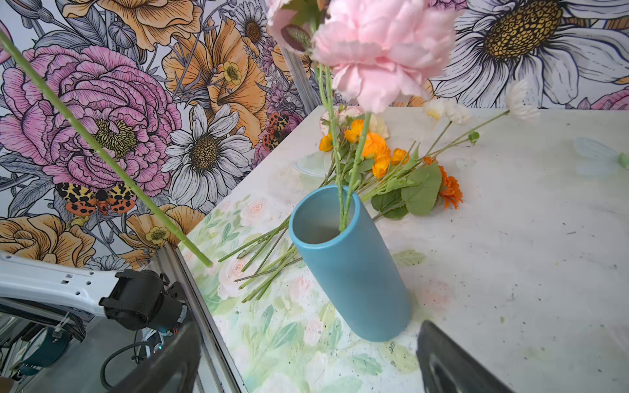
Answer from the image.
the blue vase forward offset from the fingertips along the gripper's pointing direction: 86 mm.
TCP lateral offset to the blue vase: Right 36 mm.
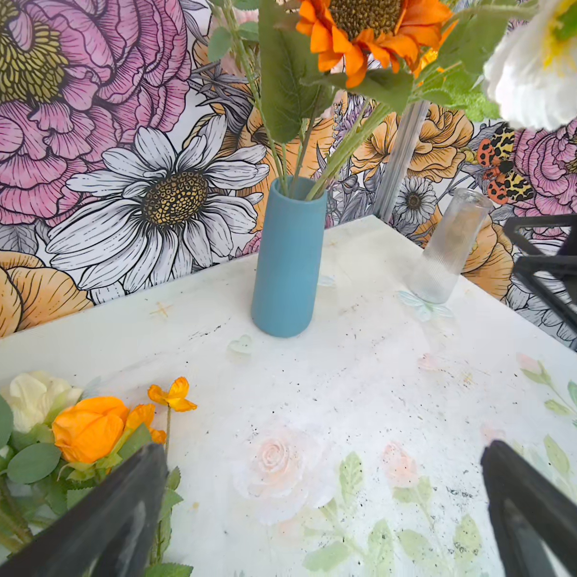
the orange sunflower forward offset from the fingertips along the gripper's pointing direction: 158 mm.
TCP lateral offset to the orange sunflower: Right 37 mm.
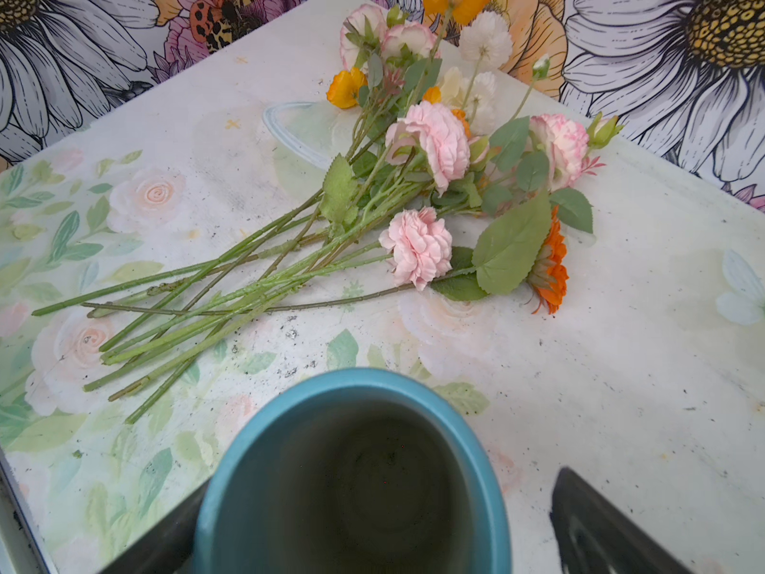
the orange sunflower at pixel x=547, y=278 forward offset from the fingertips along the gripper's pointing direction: 205 mm.
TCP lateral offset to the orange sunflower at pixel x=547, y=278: Right 142 mm.
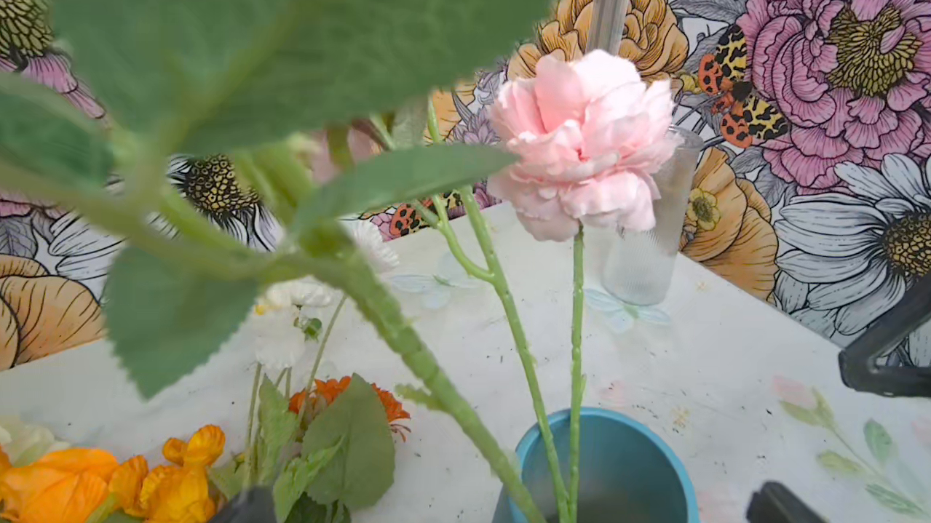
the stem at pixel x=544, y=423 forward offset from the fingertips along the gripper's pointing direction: 86 mm.
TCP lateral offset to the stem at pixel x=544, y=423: Right 14 mm.
